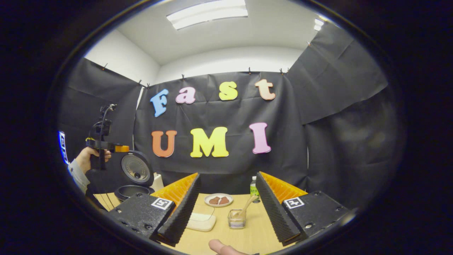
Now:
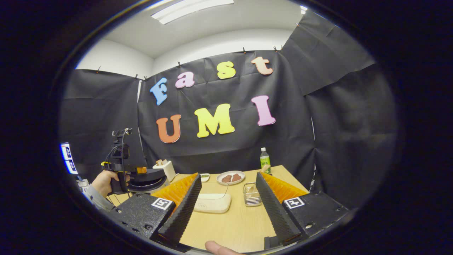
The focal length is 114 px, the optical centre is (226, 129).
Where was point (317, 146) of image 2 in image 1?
[310, 174]
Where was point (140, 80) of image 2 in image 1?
[142, 86]
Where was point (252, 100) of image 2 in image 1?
[250, 126]
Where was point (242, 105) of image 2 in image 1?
[239, 130]
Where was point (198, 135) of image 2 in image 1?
[191, 154]
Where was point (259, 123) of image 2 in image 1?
[254, 151]
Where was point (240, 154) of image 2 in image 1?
[231, 179]
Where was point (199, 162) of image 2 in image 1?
hidden
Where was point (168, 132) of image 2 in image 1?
[162, 146]
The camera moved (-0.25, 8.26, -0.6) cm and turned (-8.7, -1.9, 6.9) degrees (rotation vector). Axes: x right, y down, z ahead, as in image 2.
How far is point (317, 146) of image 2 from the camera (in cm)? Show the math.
Match in image 1: (310, 174)
Lens distortion: too large to triangulate
Depth ≈ 77.8 cm
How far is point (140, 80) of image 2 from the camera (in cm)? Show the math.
Match in image 1: (142, 86)
Lens distortion: too large to triangulate
Depth ≈ 110.4 cm
